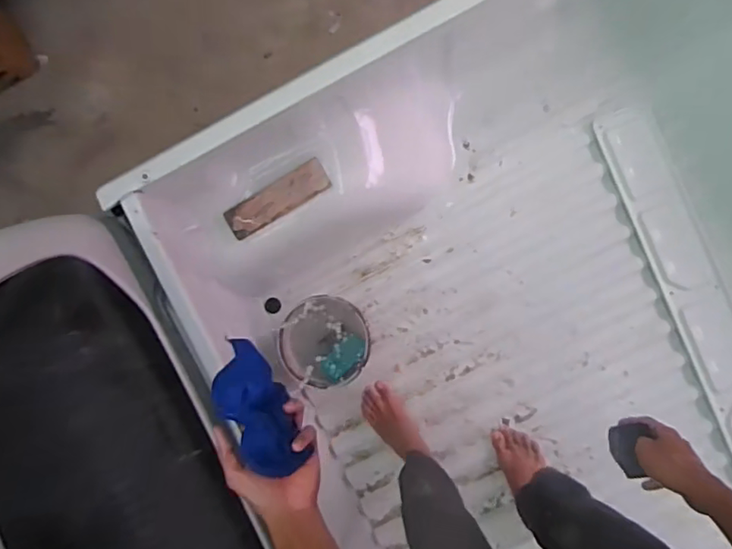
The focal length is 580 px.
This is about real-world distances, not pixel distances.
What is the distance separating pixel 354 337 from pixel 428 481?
34.4 cm

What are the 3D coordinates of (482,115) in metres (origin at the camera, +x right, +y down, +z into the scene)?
(0.286, -0.390, 1.411)

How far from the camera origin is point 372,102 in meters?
1.325

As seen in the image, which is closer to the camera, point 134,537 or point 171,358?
point 134,537

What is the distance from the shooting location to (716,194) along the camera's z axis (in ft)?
4.595

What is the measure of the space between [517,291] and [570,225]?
0.206 meters

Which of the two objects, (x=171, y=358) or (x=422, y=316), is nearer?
(x=171, y=358)

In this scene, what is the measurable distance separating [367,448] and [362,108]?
0.842m

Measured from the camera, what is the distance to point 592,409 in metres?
1.381

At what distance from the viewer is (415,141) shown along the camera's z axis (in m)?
1.403

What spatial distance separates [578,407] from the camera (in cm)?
138.6

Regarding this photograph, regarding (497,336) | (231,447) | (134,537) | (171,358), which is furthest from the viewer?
(497,336)

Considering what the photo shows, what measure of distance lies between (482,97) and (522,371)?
67.1 centimetres

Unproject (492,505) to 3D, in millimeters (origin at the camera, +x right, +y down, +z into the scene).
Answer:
(311, 567, 1414)

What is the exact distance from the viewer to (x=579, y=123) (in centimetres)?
138.8

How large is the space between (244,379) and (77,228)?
19.24 inches

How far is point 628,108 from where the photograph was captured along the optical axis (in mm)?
1346

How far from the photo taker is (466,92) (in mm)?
1386

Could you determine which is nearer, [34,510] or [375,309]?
[34,510]

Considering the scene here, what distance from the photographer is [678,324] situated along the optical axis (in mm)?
1347

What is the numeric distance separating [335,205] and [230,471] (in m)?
0.864

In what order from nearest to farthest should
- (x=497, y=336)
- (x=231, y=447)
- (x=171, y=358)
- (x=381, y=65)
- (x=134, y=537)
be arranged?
(x=231, y=447), (x=134, y=537), (x=171, y=358), (x=381, y=65), (x=497, y=336)

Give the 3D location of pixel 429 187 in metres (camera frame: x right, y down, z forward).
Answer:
(0.160, -0.219, 1.449)
